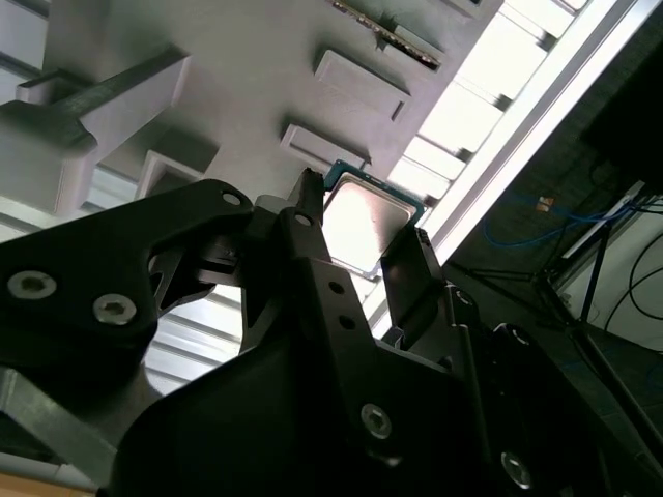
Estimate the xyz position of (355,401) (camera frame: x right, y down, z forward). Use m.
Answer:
(0.004, 0.024, 0.064)

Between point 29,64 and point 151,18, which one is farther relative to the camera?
point 29,64

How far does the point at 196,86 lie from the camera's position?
0.245 metres

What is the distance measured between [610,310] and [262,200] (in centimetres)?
153.2

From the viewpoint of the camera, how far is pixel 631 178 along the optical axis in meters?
0.999

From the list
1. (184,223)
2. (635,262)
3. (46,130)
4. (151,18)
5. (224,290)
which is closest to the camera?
(184,223)

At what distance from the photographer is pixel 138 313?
6.6 centimetres

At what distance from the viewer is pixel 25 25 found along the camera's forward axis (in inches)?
9.21

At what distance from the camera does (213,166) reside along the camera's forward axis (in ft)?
0.900

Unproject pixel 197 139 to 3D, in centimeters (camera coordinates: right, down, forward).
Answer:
(-8.6, -6.9, 26.4)

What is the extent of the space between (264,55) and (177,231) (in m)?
0.181

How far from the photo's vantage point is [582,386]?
68.94 inches

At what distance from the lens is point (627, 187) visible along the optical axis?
3.290 feet

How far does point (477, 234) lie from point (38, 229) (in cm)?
122.7

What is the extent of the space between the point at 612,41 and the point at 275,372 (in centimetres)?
28.2

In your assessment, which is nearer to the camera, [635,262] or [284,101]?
[284,101]

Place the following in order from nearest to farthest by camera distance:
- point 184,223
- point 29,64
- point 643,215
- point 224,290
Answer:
point 184,223 < point 29,64 < point 224,290 < point 643,215

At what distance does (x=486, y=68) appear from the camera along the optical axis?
24.8 cm

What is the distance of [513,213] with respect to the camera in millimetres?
1276

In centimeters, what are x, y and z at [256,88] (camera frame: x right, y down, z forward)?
(-4.5, -9.5, 24.6)

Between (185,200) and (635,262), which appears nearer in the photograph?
(185,200)

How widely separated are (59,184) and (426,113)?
0.667ft

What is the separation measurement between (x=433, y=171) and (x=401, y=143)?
35 mm
